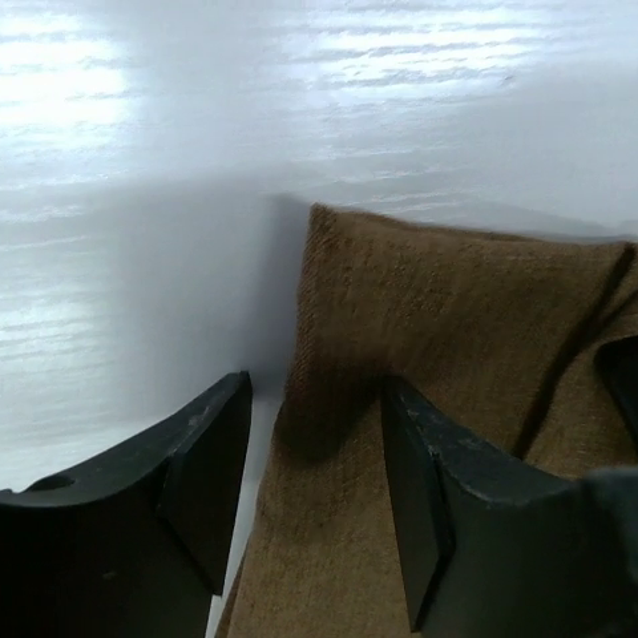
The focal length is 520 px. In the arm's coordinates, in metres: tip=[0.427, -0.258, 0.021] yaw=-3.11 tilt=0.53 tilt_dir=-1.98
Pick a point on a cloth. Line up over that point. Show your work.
Cloth: pixel (495, 322)
Spot straight below the gripper: (314, 383)
Gap right in the image ≈ 0.055 m
Gap up in the image ≈ 0.013 m
Image right, in the arm's axes = (cos(yaw), sin(yaw)) = (cos(-3.11), sin(-3.11)) = (-1.000, -0.032)
Image up, in the arm's axes = (-sin(yaw), cos(yaw)) = (0.032, -1.000)
Move = gap right × image right + gap up × image up = 0.055 × (-1.000, -0.032) + 0.013 × (0.032, -1.000) = (-0.055, -0.015) m
Goal = tip + move = (0.427, -0.258) + (-0.055, -0.015) = (0.372, -0.273) m
Length of the move = √((-0.055)² + (-0.015)²) = 0.057 m
Lined up to begin with (within 0.02 m)? 0.057 ≥ 0.02, so no
